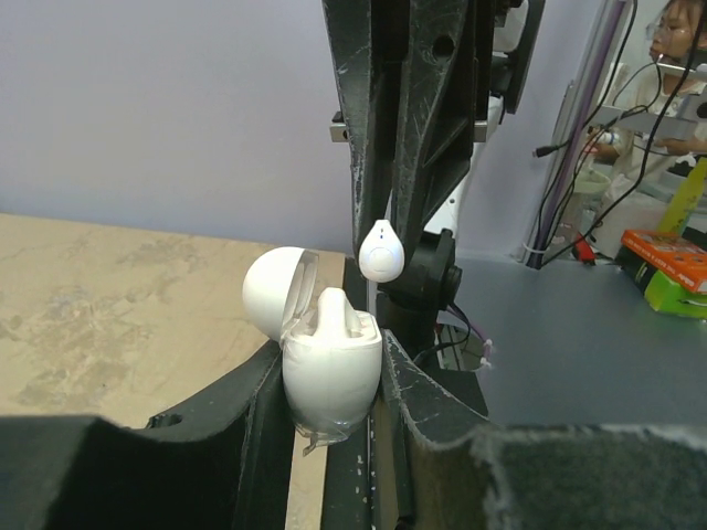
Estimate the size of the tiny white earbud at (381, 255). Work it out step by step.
True span ~ 2.2 cm
Endpoints: (381, 220), (381, 282)
Span in the image = 282 - 220 = 62 px
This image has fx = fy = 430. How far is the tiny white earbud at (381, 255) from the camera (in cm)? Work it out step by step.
Depth = focal length * true span / span in the image = 430 * 2.2 / 62 = 15.3 cm
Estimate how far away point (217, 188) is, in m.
0.73
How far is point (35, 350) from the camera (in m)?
0.45
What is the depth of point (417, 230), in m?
0.17
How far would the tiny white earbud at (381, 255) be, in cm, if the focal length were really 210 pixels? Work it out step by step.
Depth = focal length * true span / span in the image = 210 * 2.2 / 62 = 7.5 cm
